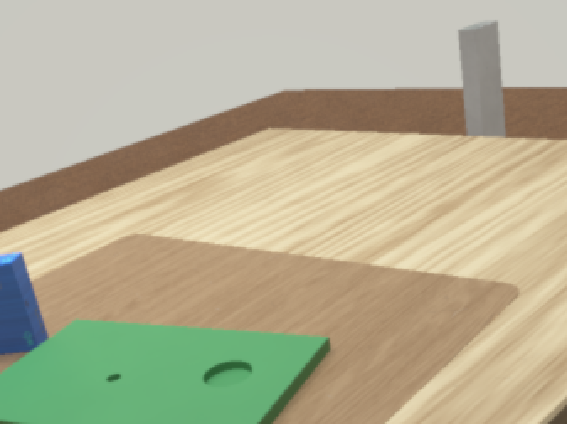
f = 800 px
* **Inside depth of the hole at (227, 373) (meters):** 0.006
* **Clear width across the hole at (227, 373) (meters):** 0.030
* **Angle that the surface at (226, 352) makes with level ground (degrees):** 1
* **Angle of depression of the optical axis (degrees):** 18
